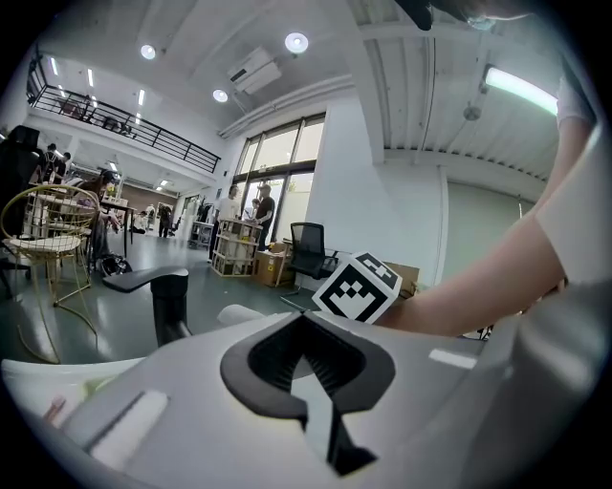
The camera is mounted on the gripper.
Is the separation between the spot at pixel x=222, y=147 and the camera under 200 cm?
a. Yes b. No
b.
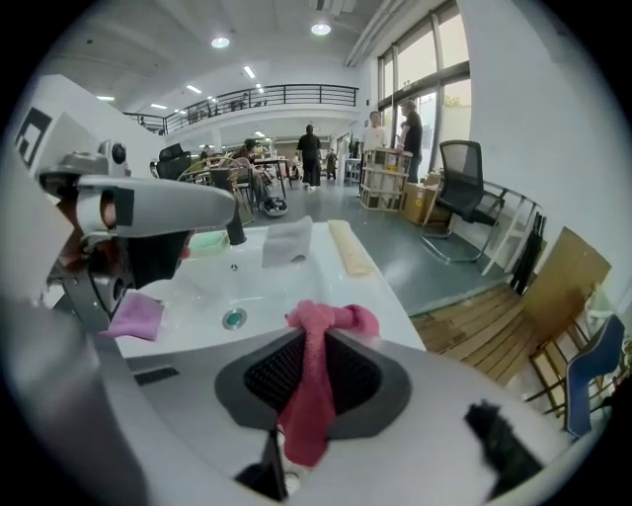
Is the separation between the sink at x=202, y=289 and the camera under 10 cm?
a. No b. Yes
a.
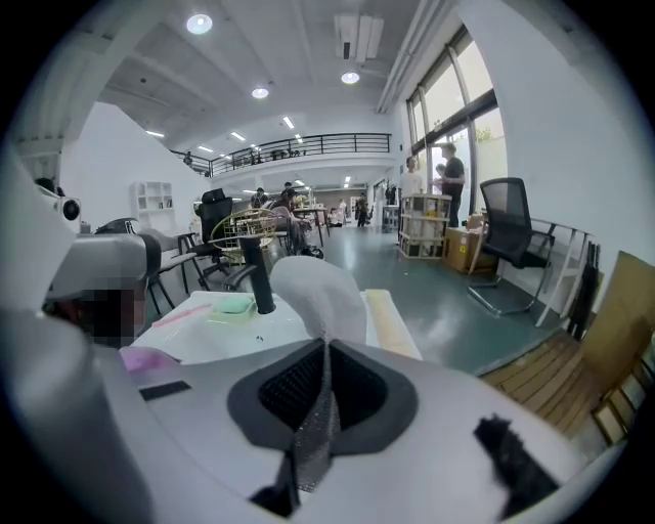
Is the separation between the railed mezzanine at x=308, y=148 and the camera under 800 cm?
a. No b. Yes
b.
